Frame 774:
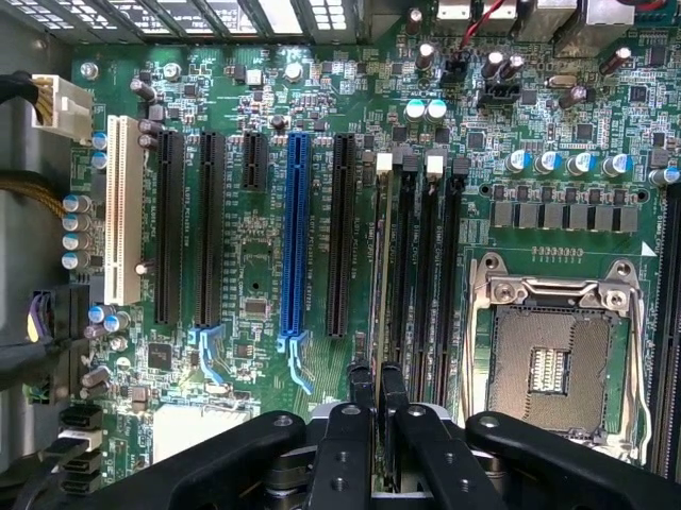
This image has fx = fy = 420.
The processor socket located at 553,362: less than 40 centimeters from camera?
yes
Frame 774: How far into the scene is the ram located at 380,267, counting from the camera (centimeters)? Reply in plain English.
The ram located at 380,267 sits about 19.0 centimeters away.
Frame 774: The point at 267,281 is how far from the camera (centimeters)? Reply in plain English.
The camera is 19.8 centimeters from the point at 267,281.
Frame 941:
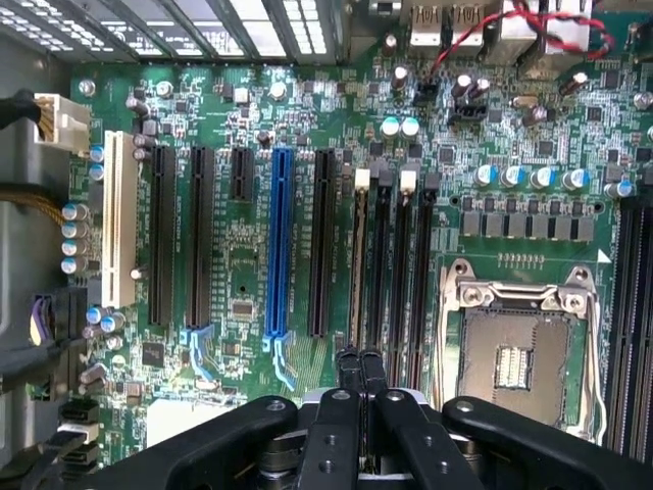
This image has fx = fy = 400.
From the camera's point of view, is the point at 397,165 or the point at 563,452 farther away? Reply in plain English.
It's the point at 397,165.
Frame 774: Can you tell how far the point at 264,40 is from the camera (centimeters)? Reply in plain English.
Close to 19.1 centimeters.
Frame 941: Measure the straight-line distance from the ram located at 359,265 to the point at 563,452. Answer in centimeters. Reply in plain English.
About 12.3 centimeters.
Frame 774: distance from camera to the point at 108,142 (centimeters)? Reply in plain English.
Close to 18.6 centimeters.
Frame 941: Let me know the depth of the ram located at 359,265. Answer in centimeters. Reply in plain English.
It's roughly 19.6 centimeters from the lens.
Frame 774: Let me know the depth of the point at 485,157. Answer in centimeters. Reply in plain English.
I'd estimate 18.5 centimeters.
